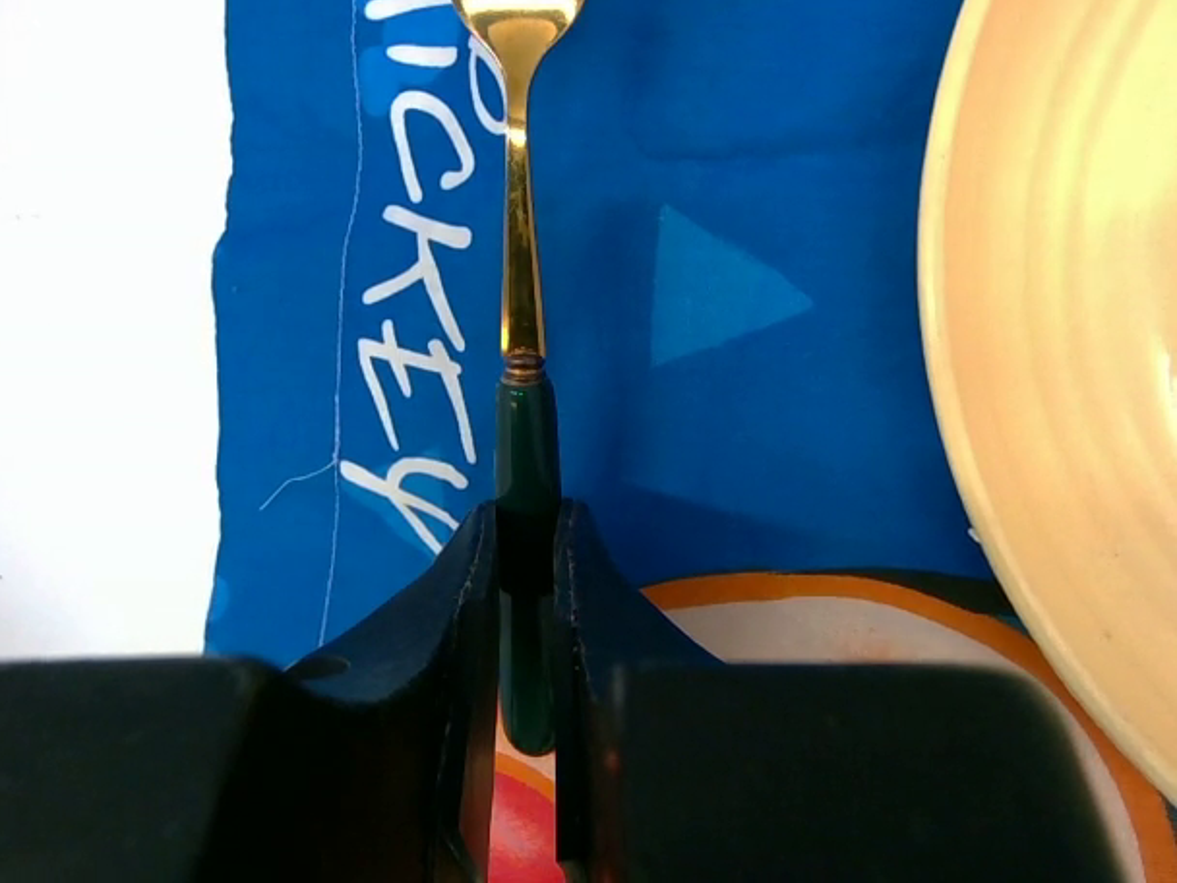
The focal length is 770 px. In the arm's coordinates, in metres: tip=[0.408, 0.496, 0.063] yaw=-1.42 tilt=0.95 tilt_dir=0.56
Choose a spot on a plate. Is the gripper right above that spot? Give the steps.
Plate: pixel (1061, 341)
Spot straight below the gripper: (580, 510)
Offset right in the image ≈ 0.087 m
Offset up in the image ≈ 0.031 m
Image right, in the arm's axes = (cos(yaw), sin(yaw)) = (cos(-1.42), sin(-1.42)) = (0.150, -0.989)
Image up, in the arm's axes = (-sin(yaw), cos(yaw)) = (0.989, 0.150)
Move = offset right × image right + offset up × image up = 0.087 × (0.150, -0.989) + 0.031 × (0.989, 0.150) = (0.044, -0.081) m
New position = tip + move = (0.408, 0.496) + (0.044, -0.081) = (0.452, 0.415) m
Length of the move = √(0.044² + (-0.081)²) = 0.092 m
Lined up (within 0.02 m)? 0.092 ≥ 0.02, so no
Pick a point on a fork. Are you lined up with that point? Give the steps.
Fork: pixel (519, 283)
Spot straight below the gripper: (580, 510)
Offset right in the image ≈ 0.008 m, ignoring height (the point only appears left of the landing spot because of the viewpoint)
Offset up in the image ≈ 0.043 m
Image right, in the arm's axes = (cos(yaw), sin(yaw)) = (cos(-1.42), sin(-1.42)) = (0.150, -0.989)
Image up, in the arm's axes = (-sin(yaw), cos(yaw)) = (0.989, 0.150)
Move = offset right × image right + offset up × image up = 0.008 × (0.150, -0.989) + 0.043 × (0.989, 0.150) = (0.044, -0.001) m
New position = tip + move = (0.408, 0.496) + (0.044, -0.001) = (0.452, 0.495) m
Length of the move = √(0.044² + (-0.001)²) = 0.044 m
Lined up (within 0.02 m)? 0.044 ≥ 0.02, so no
